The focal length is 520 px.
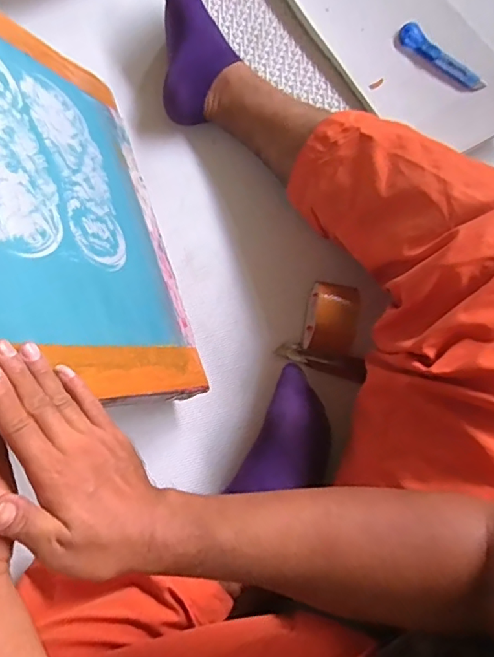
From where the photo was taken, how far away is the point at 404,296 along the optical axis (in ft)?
1.784

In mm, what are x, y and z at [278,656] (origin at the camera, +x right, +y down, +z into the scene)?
(25, 277, 474)

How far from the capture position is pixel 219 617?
54.0 centimetres

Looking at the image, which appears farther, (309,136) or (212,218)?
(212,218)

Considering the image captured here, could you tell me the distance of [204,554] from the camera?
0.367 metres

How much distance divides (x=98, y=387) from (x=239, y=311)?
26.5 cm

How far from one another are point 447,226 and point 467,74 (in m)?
0.321

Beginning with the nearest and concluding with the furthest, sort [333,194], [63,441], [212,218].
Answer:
[63,441] → [333,194] → [212,218]

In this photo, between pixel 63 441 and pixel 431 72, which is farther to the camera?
pixel 431 72

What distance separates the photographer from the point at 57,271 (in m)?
0.462

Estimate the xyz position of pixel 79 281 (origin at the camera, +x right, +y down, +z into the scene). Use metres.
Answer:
(-0.161, -0.045, 0.482)

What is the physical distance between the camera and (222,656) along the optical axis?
485 millimetres

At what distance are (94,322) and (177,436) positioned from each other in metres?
0.213

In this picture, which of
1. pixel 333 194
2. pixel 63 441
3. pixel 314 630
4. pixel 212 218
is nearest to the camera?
pixel 63 441

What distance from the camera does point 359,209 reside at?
57.6 cm

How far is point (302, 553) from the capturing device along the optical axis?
36.9 cm

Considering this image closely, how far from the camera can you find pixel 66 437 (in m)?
0.369

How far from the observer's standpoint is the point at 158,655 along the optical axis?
49.3 cm

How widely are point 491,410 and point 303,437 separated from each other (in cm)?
20.4

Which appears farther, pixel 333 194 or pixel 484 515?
pixel 333 194

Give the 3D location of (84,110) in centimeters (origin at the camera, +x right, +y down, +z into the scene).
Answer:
(-20.3, -27.3, 60.9)

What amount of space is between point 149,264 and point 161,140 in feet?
0.688

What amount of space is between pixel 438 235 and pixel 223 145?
32.5 cm
